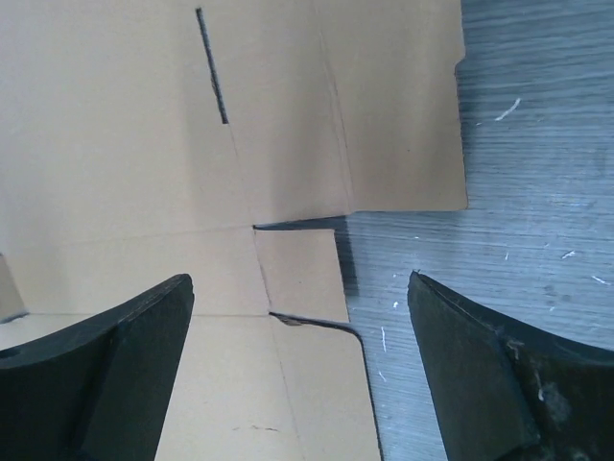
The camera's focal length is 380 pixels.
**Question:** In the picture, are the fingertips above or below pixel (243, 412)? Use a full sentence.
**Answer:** In the picture, the fingertips are above pixel (243, 412).

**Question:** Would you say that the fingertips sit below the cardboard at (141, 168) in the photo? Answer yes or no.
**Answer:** Yes.

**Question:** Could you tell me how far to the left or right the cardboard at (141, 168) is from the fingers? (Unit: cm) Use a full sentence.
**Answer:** The lateral shift required before the jaws line up with the cardboard at (141, 168) is 10.4 centimetres to the left.

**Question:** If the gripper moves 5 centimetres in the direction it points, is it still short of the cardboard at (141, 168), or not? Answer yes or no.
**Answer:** Yes

